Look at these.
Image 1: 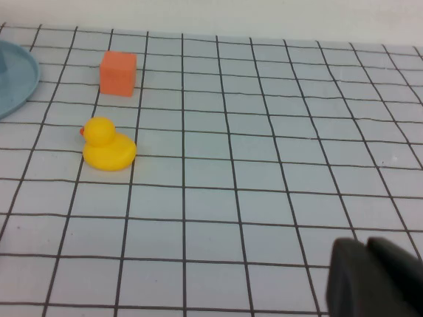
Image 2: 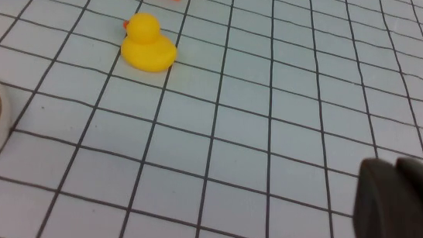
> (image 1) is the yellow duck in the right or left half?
left
